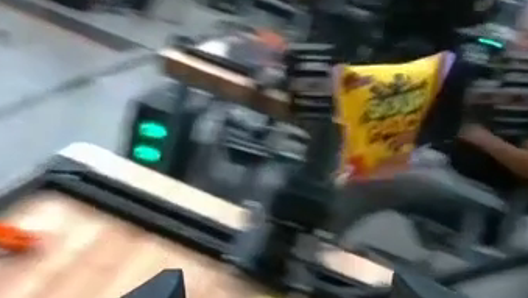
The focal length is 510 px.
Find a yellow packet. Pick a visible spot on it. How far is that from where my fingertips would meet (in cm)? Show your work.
Where the fingertips would meet: at (294, 297), depth ≈ 11.0 cm
Yellow packet: at (385, 92), depth ≈ 31.5 cm
Ahead = object depth − fingertip depth = 31.5 − 11.0 = 20.5 cm
Right of the fingertips ≈ 7.6 cm
Down from the fingertips ≈ -9.1 cm
Straight-line distance = √(ahead² + right² + down²) = √(20.5² + 7.6² + (-9.1)²) = 23.7 cm
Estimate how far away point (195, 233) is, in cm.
77.5
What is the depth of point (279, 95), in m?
1.75
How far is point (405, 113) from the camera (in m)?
0.32
